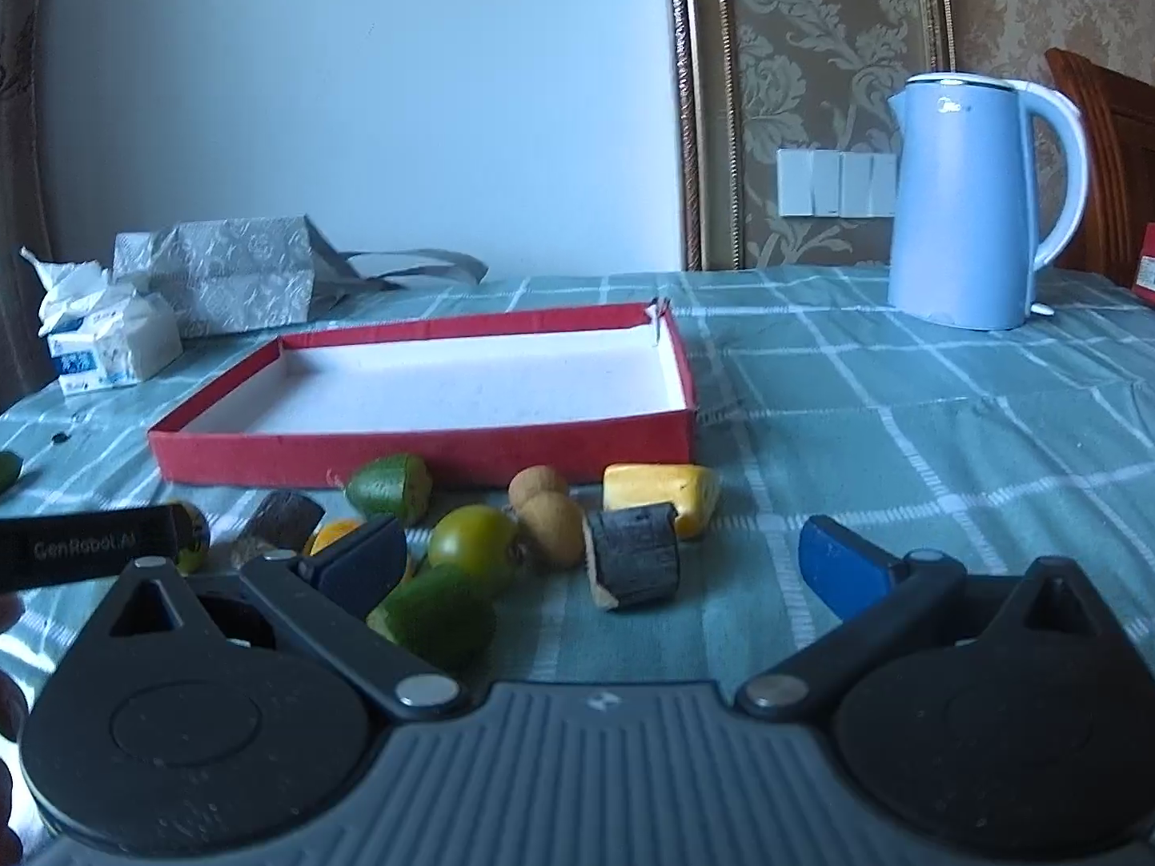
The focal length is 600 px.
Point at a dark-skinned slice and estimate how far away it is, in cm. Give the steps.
Position in the image: (634, 566)
Opposite edges: (585, 562), (677, 554)
Size in the image = √((677 - 585)² + (562 - 554)²) = 92 px
True size ≈ 3.2 cm
Depth = focal length · true size / size in the image = 600 · 3.2 / 92 = 20.9 cm
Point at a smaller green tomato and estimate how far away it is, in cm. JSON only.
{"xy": [472, 550], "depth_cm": 20.4}
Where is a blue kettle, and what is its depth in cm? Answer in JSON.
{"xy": [972, 200], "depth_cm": 43.9}
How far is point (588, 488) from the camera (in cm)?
28.0
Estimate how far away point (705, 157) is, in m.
0.716
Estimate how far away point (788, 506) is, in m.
0.258
